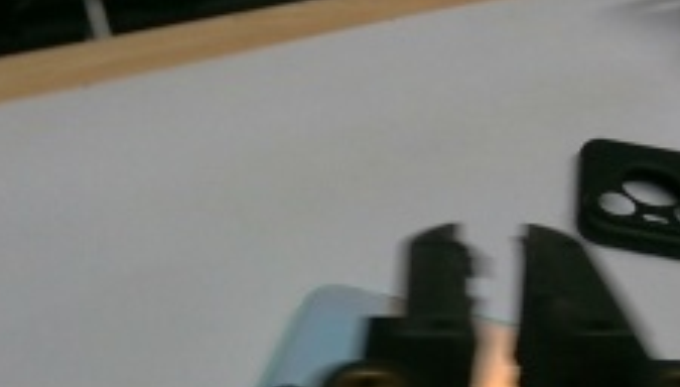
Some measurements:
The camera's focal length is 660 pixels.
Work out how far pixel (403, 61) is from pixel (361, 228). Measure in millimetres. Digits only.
160

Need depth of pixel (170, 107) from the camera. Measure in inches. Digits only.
15

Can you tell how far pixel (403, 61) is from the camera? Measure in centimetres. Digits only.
42

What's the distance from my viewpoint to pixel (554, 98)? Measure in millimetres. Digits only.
383

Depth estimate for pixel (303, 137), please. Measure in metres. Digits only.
0.35

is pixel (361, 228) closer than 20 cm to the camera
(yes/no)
No.

